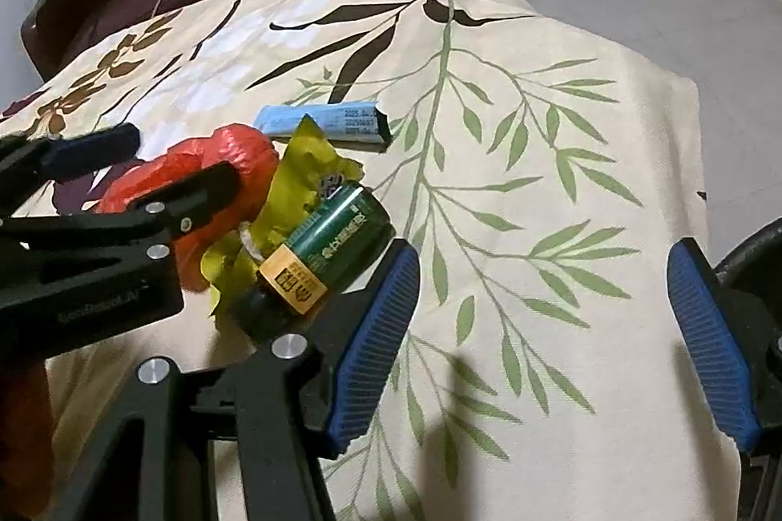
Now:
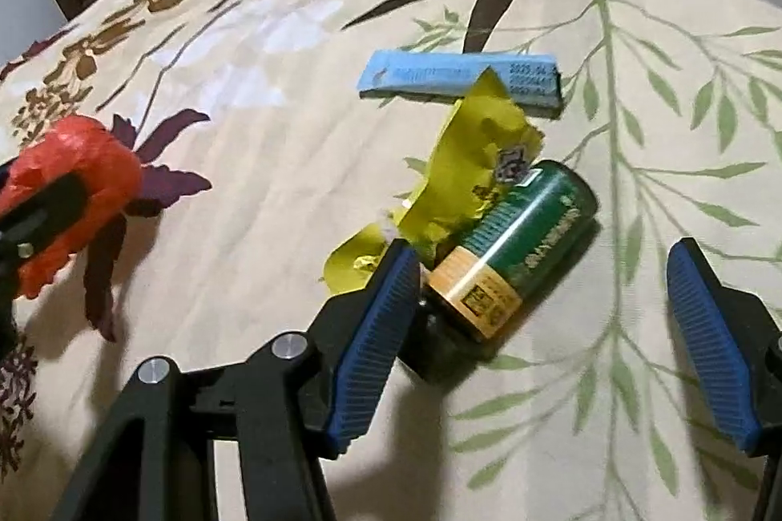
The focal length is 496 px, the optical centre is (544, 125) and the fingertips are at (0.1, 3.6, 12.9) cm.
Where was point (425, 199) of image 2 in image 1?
[267, 214]
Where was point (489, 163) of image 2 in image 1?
[313, 187]
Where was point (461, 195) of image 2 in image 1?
[294, 210]
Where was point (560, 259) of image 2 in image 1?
[357, 256]
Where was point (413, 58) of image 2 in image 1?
[287, 110]
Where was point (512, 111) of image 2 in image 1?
[326, 147]
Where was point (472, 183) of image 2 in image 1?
[302, 202]
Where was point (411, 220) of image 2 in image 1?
[258, 230]
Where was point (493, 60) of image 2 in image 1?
[337, 108]
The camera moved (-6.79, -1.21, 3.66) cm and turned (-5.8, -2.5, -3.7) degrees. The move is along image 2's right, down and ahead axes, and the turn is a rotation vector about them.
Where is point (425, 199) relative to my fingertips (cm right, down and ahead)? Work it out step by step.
Same point in image 1: (267, 214)
Lens distortion: too large to triangulate
Estimated depth ≈ 13.6 cm
Right of the camera ≈ -3.4 cm
Down from the camera ≈ 2.1 cm
Offset = (right, down, depth) − fingertips = (-3.4, 2.1, 13.6) − (0.1, 3.6, 12.9) = (-3.5, -1.5, 0.7) cm
Between the fingers? maybe
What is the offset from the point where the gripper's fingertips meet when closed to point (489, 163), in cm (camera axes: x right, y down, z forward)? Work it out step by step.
Same point in image 1: (313, 187)
Lens distortion: too large to triangulate
Estimated depth ≈ 14.0 cm
Right of the camera = (x − centre x) × depth / focal length = (489 − 544) × 14.0 / 496 = -1.6 cm
Down from the camera = (y − centre y) × depth / focal length = (163 − 125) × 14.0 / 496 = 1.1 cm
Offset = (right, down, depth) − fingertips = (-1.6, 1.1, 14.0) − (0.1, 3.6, 12.9) = (-1.7, -2.5, 1.1) cm
Between the fingers? no
